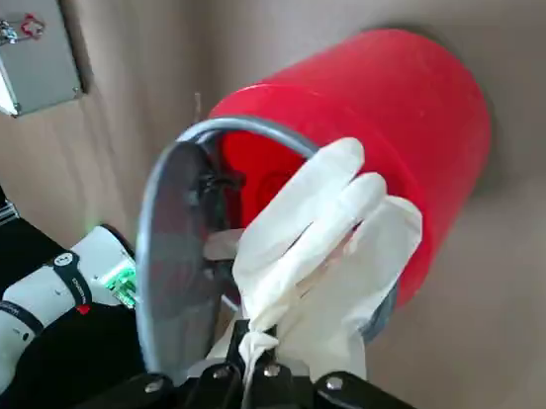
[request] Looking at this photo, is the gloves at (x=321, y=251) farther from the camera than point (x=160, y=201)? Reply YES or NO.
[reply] NO
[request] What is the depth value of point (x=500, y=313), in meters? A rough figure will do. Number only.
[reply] 0.40
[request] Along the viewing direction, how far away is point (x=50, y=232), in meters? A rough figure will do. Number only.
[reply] 1.20
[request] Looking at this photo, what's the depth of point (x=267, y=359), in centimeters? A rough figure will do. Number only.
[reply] 12
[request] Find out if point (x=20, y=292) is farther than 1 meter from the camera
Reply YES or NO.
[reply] NO
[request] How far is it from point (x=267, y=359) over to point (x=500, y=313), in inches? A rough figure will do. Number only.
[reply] 15
